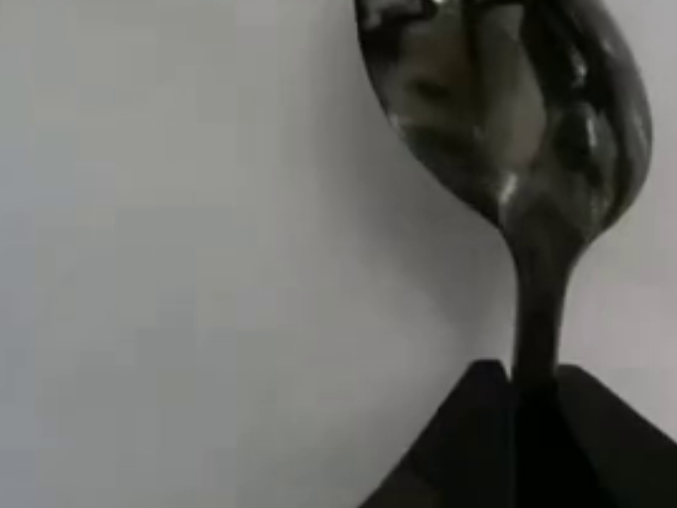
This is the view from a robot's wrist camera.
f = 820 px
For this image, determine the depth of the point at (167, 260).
about 10.9 centimeters

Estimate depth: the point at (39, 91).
about 11.6 centimeters

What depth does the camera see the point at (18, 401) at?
about 10.3 centimeters

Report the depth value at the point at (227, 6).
about 12.1 centimeters

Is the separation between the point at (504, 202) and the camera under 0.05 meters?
no

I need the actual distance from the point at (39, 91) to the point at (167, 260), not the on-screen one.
about 2.9 centimeters

